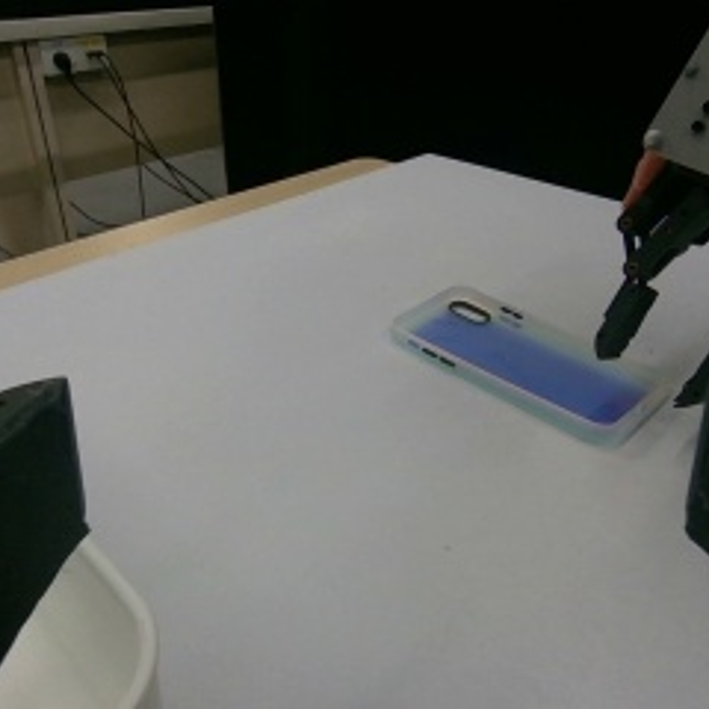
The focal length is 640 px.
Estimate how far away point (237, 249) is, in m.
0.505
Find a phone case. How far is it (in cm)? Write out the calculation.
Position in the image: (465, 332)
Edges: (411, 311), (645, 418)
Apparent span = √((645 - 411)² + (418 - 311)²) = 257 px
Actual span ≈ 15.3 cm
Distance from the camera = focal length × actual span / apparent span = 640 × 15.3 / 257 = 38.1 cm
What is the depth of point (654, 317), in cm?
42.2
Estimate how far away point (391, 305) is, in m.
0.430
